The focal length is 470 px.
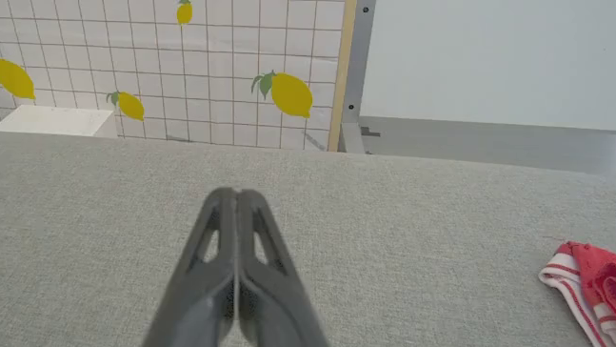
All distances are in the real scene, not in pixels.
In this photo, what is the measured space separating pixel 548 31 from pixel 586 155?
32.8 centimetres

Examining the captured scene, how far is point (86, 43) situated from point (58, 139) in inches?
20.92

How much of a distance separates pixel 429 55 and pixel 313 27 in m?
0.33

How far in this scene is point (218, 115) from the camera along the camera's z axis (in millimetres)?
958

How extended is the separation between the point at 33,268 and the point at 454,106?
3.336ft

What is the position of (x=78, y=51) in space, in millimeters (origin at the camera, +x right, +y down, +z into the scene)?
(-459, -248, 879)

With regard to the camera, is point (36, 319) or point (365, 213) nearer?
point (36, 319)

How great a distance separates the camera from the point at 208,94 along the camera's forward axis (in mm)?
931

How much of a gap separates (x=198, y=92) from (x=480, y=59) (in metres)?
0.60

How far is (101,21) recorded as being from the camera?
845mm

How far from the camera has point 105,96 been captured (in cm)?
93.5

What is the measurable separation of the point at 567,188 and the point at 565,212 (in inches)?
1.80

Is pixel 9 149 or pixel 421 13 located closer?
pixel 9 149

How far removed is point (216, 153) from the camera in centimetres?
42.9

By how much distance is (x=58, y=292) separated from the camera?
0.860ft

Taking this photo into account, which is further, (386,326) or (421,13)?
(421,13)

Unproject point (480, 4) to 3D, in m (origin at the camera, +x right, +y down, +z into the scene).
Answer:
(0.343, -0.342, 1.011)

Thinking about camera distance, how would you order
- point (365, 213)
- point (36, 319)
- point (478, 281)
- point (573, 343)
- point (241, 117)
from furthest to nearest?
1. point (241, 117)
2. point (365, 213)
3. point (478, 281)
4. point (573, 343)
5. point (36, 319)

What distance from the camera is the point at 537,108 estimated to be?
113.7cm

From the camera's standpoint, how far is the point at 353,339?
264 mm

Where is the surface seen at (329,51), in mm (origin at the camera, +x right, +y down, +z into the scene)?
(40, -224, 881)

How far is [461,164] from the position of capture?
0.47 m

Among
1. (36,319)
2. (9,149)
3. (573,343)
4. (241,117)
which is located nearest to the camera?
(36,319)
